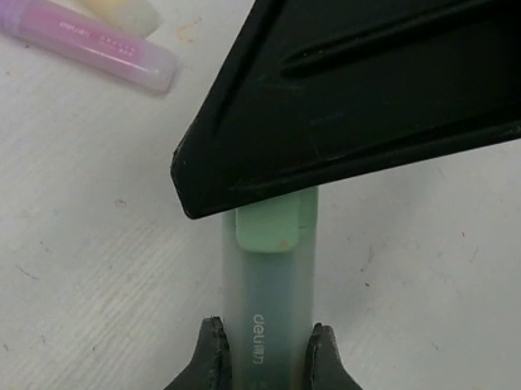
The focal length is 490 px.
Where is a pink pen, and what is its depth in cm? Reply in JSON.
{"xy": [23, 14], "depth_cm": 23.3}
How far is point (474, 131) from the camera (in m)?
0.088
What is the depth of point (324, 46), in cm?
9.2
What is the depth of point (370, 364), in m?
0.253
